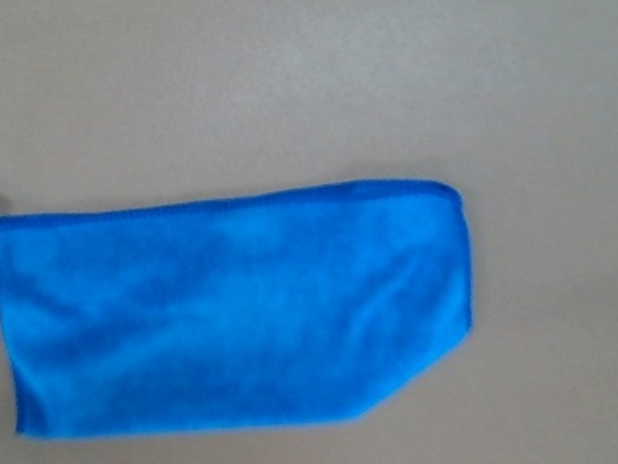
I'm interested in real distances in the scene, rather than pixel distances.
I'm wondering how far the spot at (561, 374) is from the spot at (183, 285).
25 cm
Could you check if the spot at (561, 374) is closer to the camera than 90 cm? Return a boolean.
True
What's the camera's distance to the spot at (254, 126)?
37 cm
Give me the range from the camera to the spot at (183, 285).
38 cm
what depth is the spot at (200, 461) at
41 cm
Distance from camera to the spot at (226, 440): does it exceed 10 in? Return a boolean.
True
